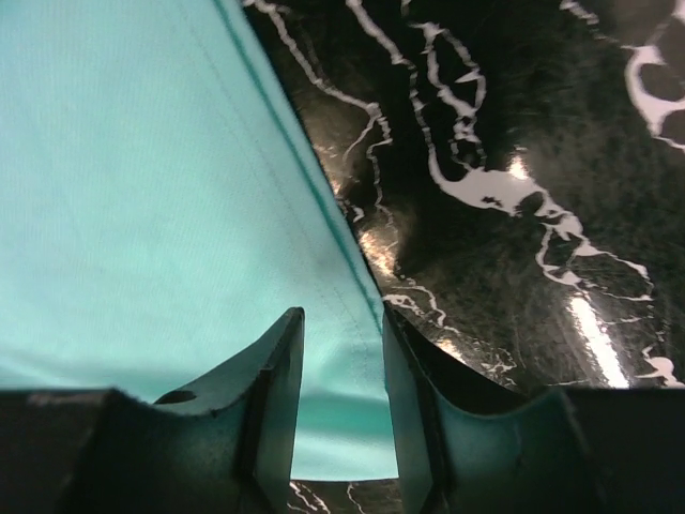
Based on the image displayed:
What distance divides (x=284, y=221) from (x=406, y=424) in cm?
8.7

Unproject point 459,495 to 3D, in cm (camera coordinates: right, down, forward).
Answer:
(1.7, 3.5, 6.1)

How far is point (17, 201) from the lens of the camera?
0.175 metres

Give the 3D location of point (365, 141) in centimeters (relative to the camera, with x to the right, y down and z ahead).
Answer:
(0.6, -3.7, 13.0)

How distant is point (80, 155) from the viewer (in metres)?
0.155

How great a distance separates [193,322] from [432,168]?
13.2 cm

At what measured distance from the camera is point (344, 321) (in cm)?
17.6

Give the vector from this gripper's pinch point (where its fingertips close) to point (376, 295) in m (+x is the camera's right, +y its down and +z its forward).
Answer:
(0.013, -0.006, 0.015)

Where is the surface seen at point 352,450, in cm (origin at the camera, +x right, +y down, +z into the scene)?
(0.3, 9.4, 20.7)

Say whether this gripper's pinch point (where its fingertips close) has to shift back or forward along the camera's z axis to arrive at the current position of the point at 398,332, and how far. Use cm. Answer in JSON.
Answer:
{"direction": "back", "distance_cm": 3.4}

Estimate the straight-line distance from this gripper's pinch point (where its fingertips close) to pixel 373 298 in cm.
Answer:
2.1

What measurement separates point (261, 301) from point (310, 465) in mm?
103

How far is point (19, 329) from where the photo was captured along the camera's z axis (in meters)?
0.228

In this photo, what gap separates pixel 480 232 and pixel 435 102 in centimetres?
4.6

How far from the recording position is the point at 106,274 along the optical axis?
0.189m

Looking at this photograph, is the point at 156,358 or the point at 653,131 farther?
the point at 156,358

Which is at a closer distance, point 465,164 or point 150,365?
point 465,164

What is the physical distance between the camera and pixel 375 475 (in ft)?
0.702

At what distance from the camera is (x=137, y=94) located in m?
0.136

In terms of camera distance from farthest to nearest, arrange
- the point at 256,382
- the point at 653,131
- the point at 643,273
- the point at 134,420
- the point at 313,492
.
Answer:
1. the point at 313,492
2. the point at 643,273
3. the point at 653,131
4. the point at 256,382
5. the point at 134,420

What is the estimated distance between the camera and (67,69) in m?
0.136

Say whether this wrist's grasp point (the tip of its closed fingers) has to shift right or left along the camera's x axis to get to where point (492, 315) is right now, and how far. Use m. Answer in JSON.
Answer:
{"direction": "right", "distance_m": 0.057}

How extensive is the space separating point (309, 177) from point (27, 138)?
110mm

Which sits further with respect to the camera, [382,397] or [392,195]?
[382,397]

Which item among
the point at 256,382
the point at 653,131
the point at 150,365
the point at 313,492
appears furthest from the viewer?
the point at 313,492

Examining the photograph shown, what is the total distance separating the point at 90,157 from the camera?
15.5cm

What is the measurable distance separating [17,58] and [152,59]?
0.163 ft
